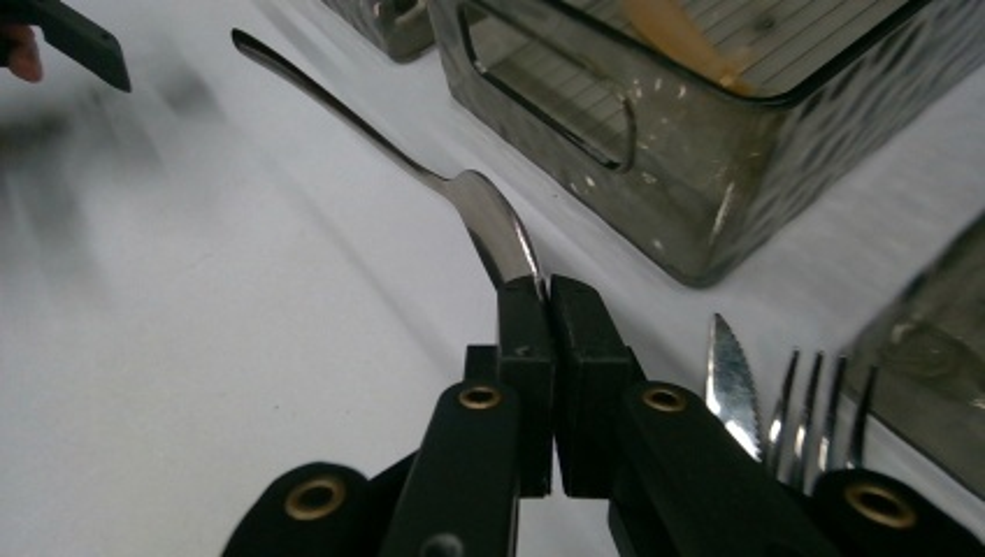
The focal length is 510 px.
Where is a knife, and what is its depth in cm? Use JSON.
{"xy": [730, 388], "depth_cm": 14.6}
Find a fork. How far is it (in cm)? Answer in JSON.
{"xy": [802, 456], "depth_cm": 13.3}
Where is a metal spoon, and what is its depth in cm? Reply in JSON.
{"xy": [500, 240], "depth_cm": 11.3}
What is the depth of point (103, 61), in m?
0.226
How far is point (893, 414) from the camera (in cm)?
13.1
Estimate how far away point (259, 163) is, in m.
0.237
